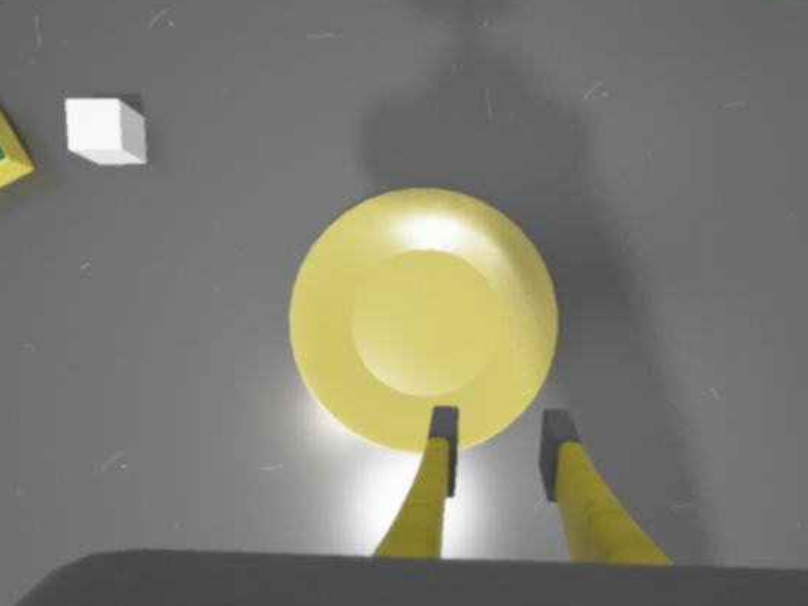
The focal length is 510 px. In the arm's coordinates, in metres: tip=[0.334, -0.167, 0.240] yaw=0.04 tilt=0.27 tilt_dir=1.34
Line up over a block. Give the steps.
Block: pixel (105, 130)
Spot straight below the gripper: (455, 364)
Offset right in the picture ≈ -0.264 m
Offset up in the picture ≈ 0.167 m
Picture right, in the arm's axes = (cos(yaw), sin(yaw)) = (cos(0.04), sin(0.04)) = (0.999, 0.040)
Picture up, in the arm's axes = (-sin(yaw), cos(yaw)) = (-0.040, 0.999)
Move = offset right * picture right + offset up * picture up = -0.264 * (0.999, 0.040) + 0.167 * (-0.040, 0.999) = (-0.270, 0.156) m
Target = tip + move = (0.334, -0.167) + (-0.270, 0.156) = (0.064, -0.011) m
Length of the move = sqrt((-0.270)^2 + 0.156^2) = 0.312 m
Lined up before the move (within 0.02 m)? 0.312 >= 0.02, so no
